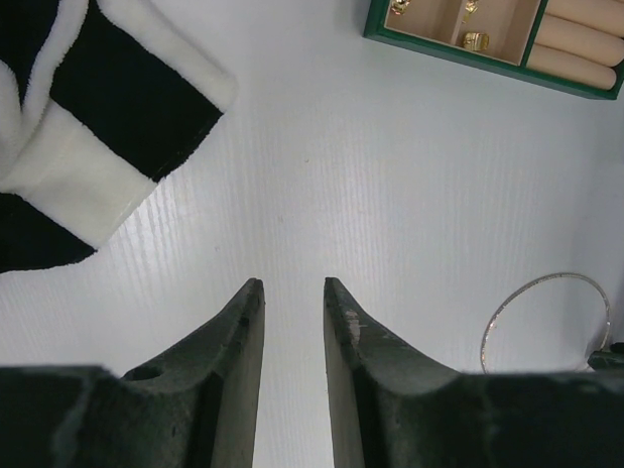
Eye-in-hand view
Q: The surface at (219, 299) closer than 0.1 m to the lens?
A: no
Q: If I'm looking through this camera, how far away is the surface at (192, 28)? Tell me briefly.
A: The estimated depth of the surface at (192, 28) from the camera is 0.23 m.
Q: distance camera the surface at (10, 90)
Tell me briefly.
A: The estimated depth of the surface at (10, 90) from the camera is 0.20 m.
